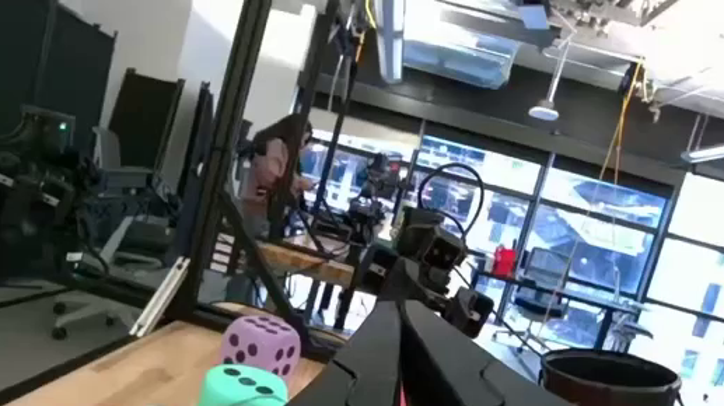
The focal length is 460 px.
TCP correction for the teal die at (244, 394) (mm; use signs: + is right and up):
(-121, -212)
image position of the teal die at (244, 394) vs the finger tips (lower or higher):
lower
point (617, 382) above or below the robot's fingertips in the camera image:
below
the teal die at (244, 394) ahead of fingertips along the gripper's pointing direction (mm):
246
